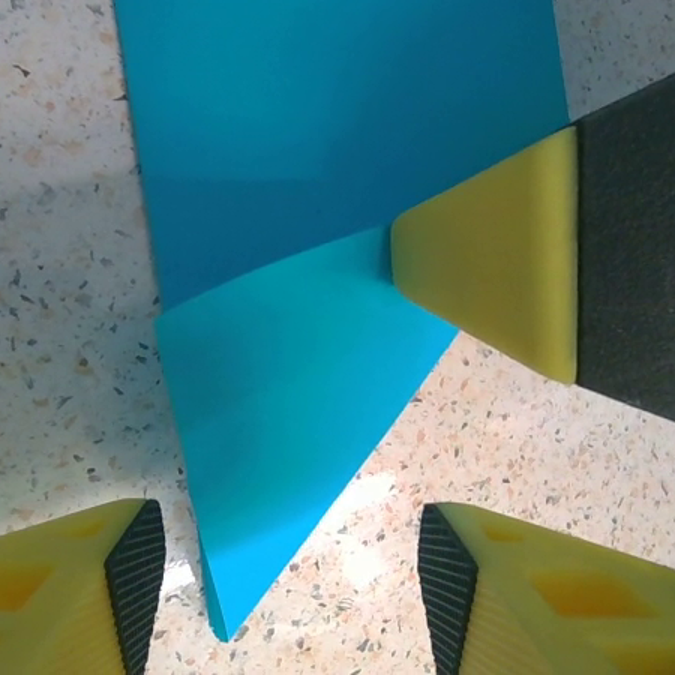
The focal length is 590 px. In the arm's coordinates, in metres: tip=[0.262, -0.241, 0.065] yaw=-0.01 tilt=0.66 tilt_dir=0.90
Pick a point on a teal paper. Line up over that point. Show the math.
Teal paper: pixel (294, 363)
Where the gripper would land: (227, 483)
Offset right in the picture ≈ 0.010 m
Offset up in the picture ≈ 0.025 m
Picture right, in the arm's axes = (cos(yaw), sin(yaw)) = (cos(-0.01), sin(-0.01)) = (1.000, -0.010)
Picture up, in the arm's axes = (-sin(yaw), cos(yaw)) = (0.010, 1.000)
Move = offset right * picture right + offset up * picture up = 0.010 * (1.000, -0.010) + 0.025 * (0.010, 1.000) = (0.010, 0.025) m
Goal = tip + move = (0.262, -0.241) + (0.010, 0.025) = (0.272, -0.216) m
Distance to move = sqrt(0.010^2 + 0.025^2) = 0.027 m
Lined up before the move (within 0.02 m)? 0.027 >= 0.02, so no
